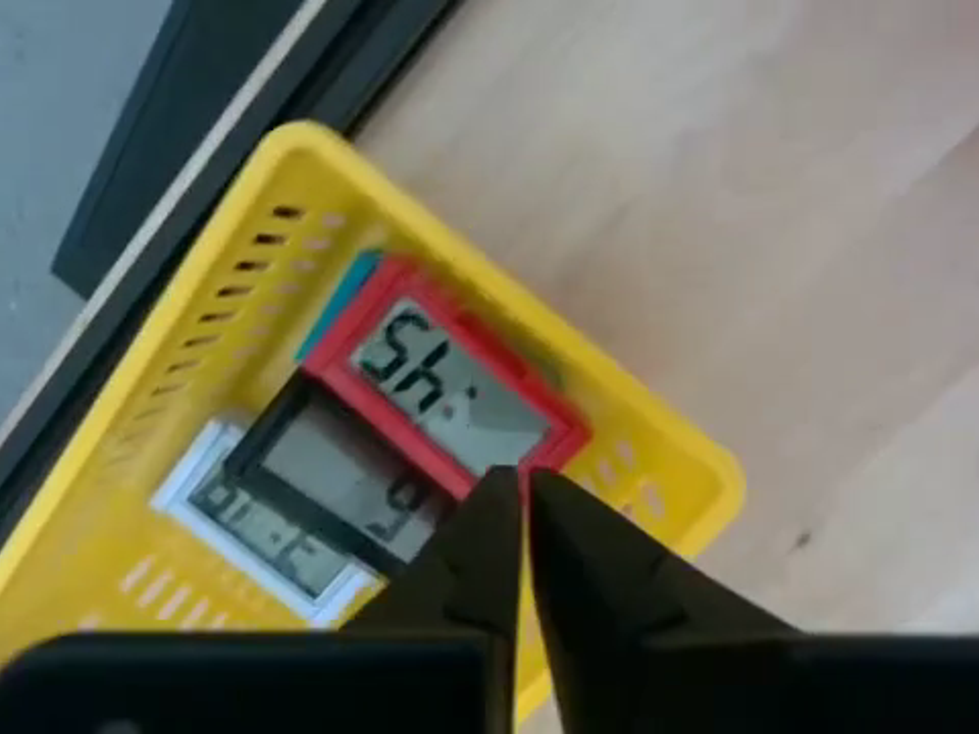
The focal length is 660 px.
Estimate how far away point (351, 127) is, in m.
0.163
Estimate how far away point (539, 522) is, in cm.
9.0
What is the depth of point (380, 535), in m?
0.170
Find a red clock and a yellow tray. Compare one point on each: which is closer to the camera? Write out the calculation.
Red clock: at (459, 400), depth ≈ 15.2 cm
Yellow tray: at (100, 567), depth ≈ 18.8 cm
Depths: 15.2 < 18.8
Answer: red clock
